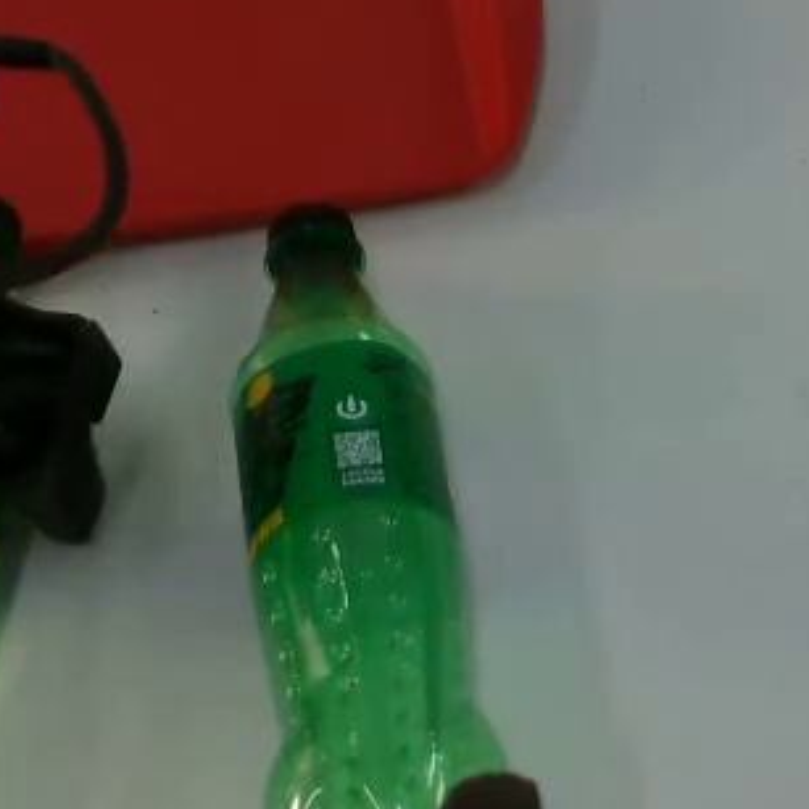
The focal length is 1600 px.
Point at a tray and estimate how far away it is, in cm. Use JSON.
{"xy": [296, 3], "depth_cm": 65.6}
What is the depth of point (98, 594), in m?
0.481
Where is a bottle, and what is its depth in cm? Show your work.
Location: (349, 523)
Opposite edges: (253, 580), (458, 563)
Apparent size = √((458 − 253)² + (580 − 563)²) = 206 px
Physical size ≈ 5.4 cm
Depth = focal length × physical size ÷ apparent size = 1600 × 5.4 ÷ 206 = 41.9 cm
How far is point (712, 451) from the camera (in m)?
0.504
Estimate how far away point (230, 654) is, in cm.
46.6
